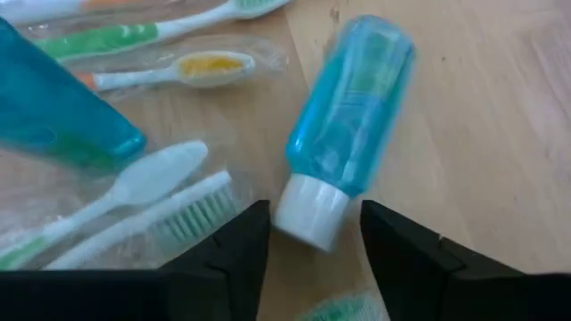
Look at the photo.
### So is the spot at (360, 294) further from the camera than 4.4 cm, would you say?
yes

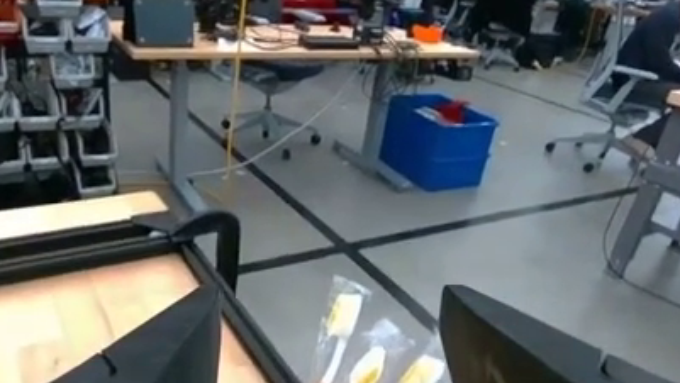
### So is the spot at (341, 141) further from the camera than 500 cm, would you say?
no

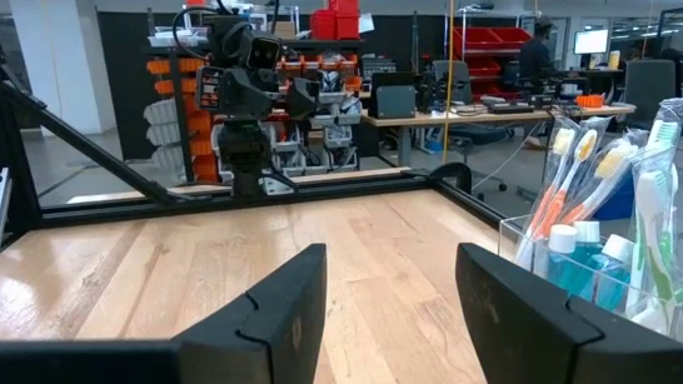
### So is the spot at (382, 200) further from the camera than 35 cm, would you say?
yes

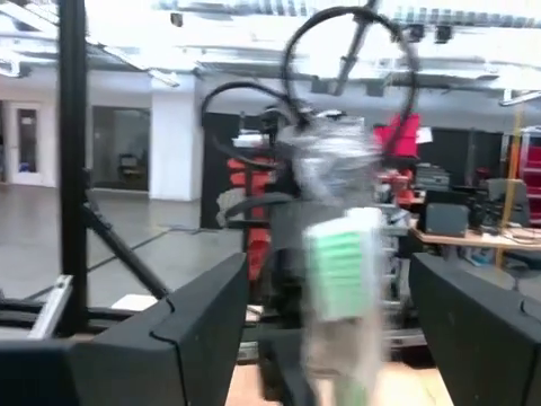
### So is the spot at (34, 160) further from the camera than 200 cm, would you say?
yes

